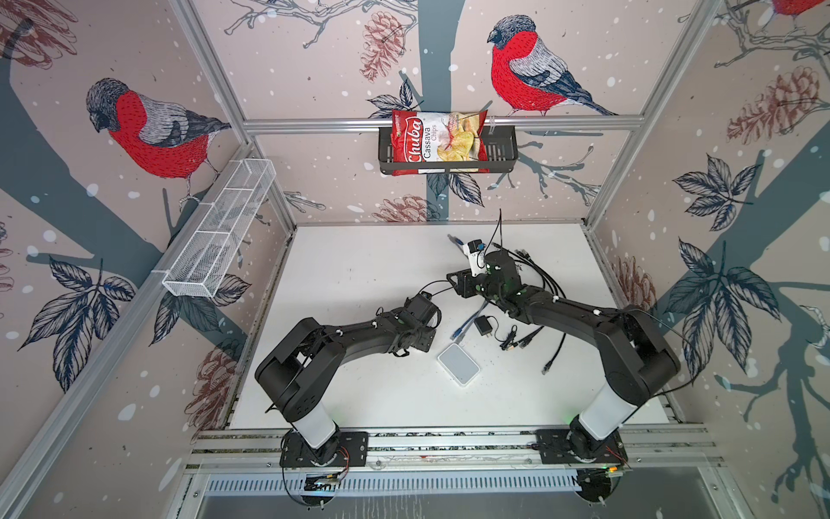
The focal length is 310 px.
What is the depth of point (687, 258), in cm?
81.2
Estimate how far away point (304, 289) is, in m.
1.057
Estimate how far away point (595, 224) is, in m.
1.266
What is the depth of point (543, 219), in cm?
130.2
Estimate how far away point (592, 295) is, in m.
1.030
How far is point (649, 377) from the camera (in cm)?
46.7
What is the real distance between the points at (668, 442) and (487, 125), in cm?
94.6
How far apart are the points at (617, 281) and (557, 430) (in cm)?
60.2
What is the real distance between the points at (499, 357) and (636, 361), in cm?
45.8
